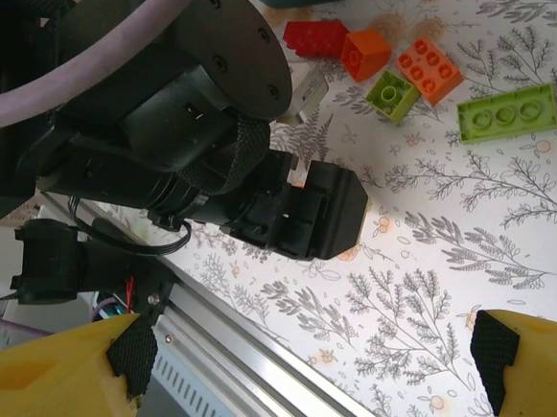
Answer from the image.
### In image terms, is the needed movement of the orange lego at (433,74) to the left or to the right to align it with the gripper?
left

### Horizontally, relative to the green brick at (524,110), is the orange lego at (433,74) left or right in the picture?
left

